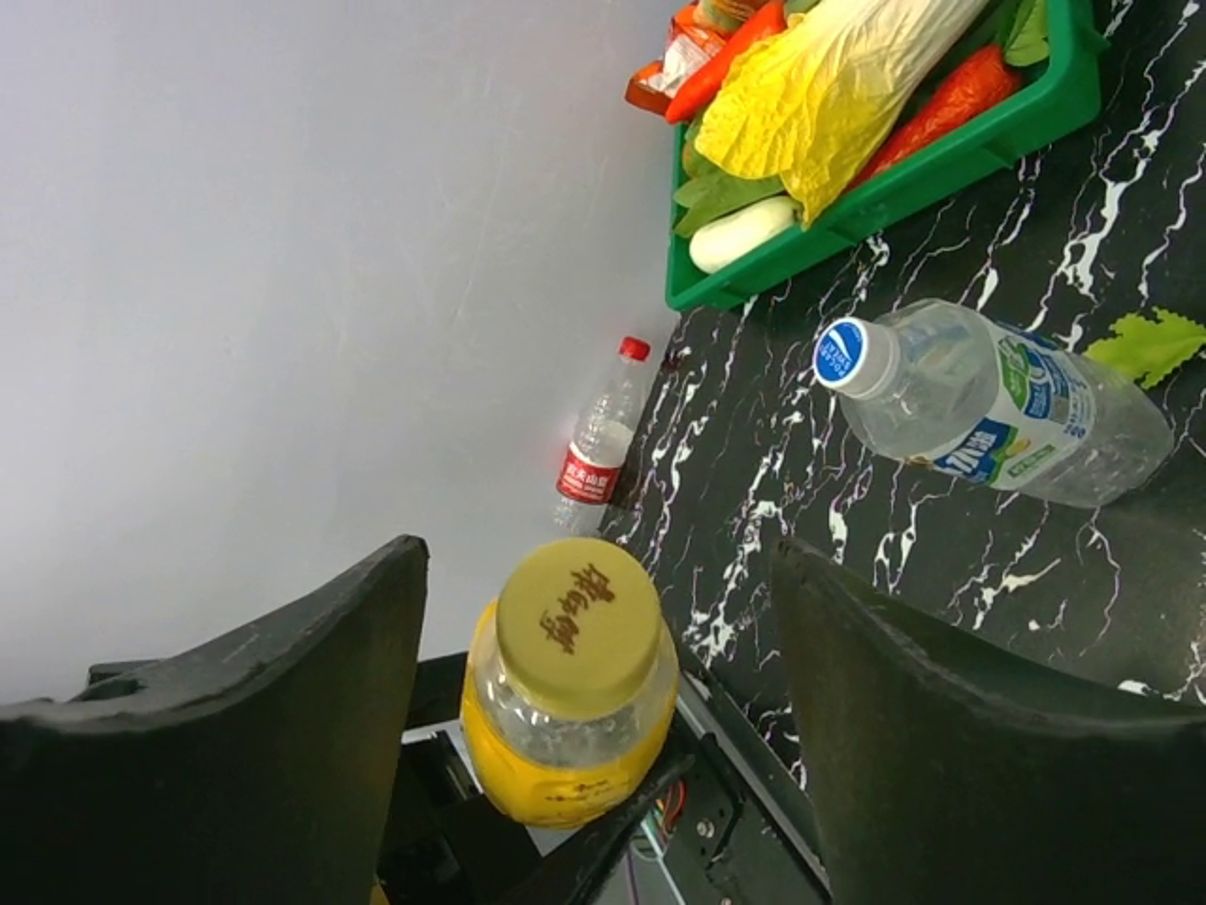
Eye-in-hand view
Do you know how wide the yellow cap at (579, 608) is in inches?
1.5 inches
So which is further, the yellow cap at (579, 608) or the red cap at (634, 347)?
the red cap
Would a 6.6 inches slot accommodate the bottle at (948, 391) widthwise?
yes
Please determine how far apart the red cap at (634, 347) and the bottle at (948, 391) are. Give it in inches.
20.6 inches
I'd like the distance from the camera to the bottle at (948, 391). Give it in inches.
11.5 inches
